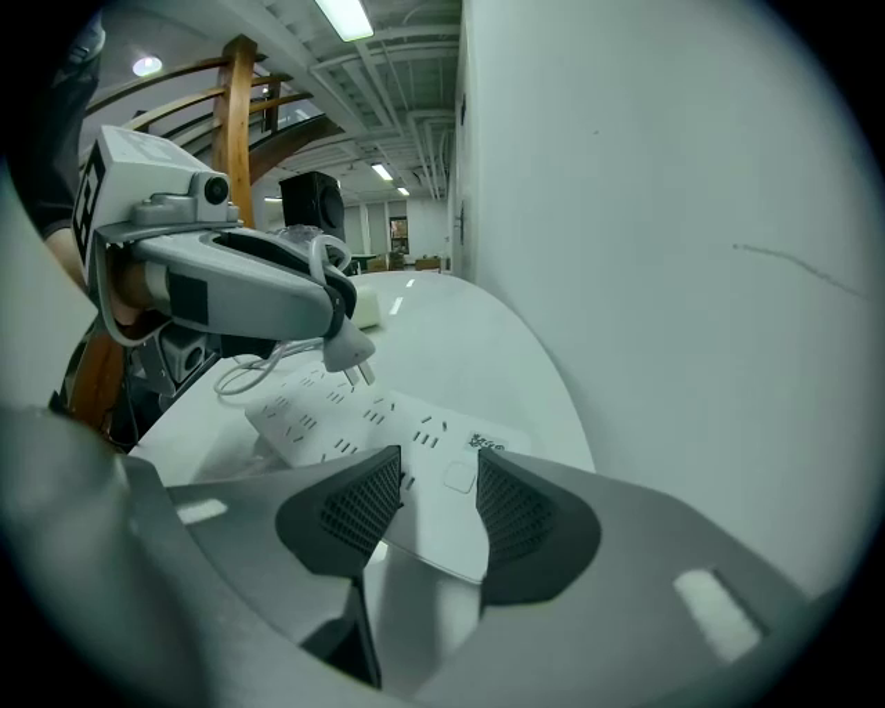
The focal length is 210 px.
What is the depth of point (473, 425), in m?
0.138
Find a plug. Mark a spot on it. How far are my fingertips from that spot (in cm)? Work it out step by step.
Where the fingertips would meet: pixel (428, 448), depth ≈ 10.7 cm
Plug: pixel (346, 346), depth ≈ 9.8 cm
Forward = object depth − fingertip depth = 9.8 − 10.7 = -0.9 cm
Right of the fingertips ≈ -4.0 cm
Down from the fingertips ≈ -5.5 cm
Total distance = √(forward² + right² + down²) = √((-0.9)² + (-4.0)² + (-5.5)²) = 6.9 cm
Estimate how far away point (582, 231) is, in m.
0.169
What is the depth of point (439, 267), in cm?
426.0
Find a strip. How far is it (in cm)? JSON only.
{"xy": [346, 414], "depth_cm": 14.5}
